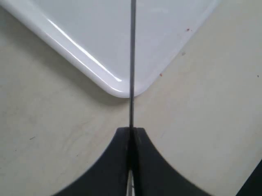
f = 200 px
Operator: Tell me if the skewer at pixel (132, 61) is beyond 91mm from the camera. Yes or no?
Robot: Yes
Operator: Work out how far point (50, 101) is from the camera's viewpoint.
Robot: Close to 180mm.
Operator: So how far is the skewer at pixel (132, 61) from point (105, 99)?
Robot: Straight line: 44mm.
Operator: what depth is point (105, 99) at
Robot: Around 194mm.
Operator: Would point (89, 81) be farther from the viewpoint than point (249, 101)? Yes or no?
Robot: No
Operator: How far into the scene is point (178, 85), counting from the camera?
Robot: Maybe 215mm.
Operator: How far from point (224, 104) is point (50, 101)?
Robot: Best guess: 189mm.
